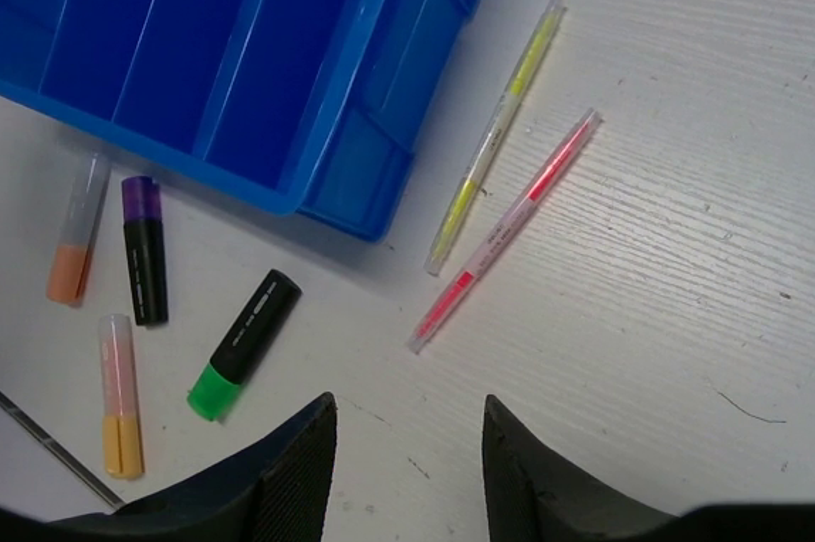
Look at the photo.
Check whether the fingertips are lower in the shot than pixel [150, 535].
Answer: No.
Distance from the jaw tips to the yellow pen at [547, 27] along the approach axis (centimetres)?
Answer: Looks like 22.3 centimetres.
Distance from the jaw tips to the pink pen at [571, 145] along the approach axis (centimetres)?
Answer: Looks like 16.8 centimetres.
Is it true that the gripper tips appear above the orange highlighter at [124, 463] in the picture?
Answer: Yes.
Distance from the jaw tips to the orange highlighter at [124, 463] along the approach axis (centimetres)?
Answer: Looks like 9.6 centimetres.
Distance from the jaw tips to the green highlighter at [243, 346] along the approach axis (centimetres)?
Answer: Looks like 13.3 centimetres.
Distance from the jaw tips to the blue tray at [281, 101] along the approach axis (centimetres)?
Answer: Looks like 23.2 centimetres.
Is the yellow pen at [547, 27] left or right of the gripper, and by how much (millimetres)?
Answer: 64 millimetres to the right, more or less.
